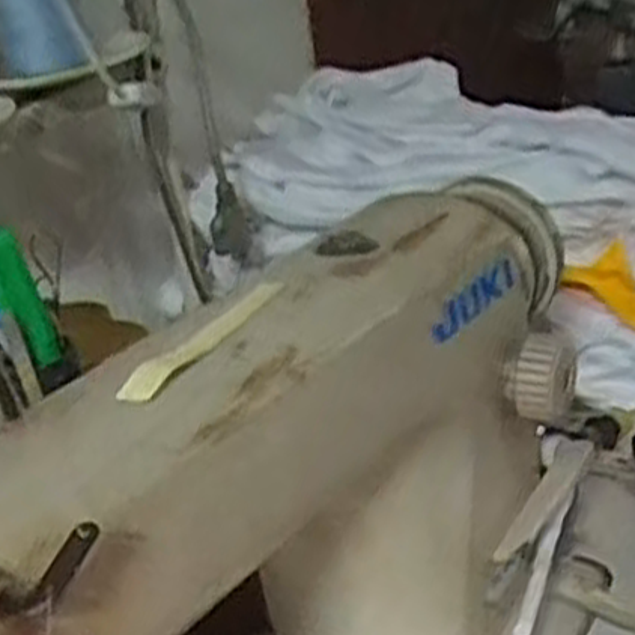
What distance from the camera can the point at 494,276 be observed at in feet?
1.85

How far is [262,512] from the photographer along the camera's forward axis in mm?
389

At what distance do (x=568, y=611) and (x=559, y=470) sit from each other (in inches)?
3.15

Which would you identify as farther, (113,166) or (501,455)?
(113,166)

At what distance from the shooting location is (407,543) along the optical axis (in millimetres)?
520

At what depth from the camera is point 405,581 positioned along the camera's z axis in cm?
52.8

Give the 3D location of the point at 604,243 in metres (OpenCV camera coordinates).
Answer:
(0.208, -0.054, 0.845)

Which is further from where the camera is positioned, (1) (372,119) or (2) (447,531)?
(1) (372,119)

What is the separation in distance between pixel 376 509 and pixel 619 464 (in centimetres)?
30.5

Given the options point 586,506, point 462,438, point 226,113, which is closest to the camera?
point 462,438

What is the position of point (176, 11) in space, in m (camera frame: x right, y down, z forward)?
(-0.097, -0.210, 0.811)

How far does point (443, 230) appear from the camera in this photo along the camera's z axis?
0.55 m

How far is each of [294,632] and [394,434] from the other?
145 mm

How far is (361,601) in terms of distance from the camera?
53.2 cm

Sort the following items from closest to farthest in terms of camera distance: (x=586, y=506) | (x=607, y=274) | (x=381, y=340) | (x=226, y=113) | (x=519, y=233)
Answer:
(x=381, y=340) < (x=519, y=233) < (x=586, y=506) < (x=607, y=274) < (x=226, y=113)

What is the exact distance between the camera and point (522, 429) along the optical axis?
2.005ft

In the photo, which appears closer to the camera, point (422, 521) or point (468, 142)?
point (422, 521)

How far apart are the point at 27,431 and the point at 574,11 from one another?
1.37 meters

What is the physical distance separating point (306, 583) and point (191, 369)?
0.582 feet

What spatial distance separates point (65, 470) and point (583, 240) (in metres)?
0.58

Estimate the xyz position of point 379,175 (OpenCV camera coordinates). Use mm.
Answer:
(46, -104, 854)

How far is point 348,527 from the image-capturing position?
0.51 m

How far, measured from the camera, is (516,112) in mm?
858
